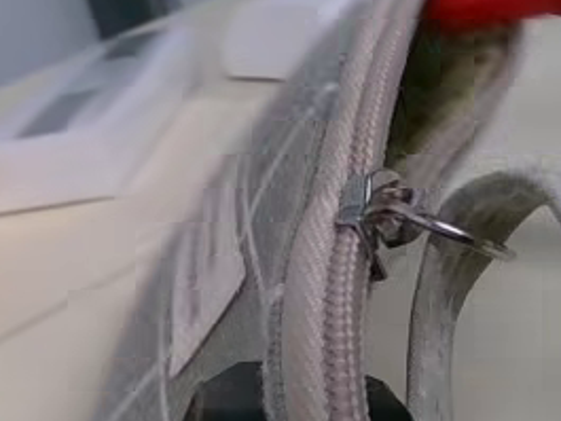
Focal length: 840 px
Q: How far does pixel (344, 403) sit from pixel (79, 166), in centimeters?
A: 32.5cm
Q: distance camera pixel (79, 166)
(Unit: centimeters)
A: 37.4cm
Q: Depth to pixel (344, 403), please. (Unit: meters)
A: 0.065m
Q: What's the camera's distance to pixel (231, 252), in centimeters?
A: 12.5cm
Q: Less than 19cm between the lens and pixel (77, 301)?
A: Nope
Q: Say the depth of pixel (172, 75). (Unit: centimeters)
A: 46.4cm
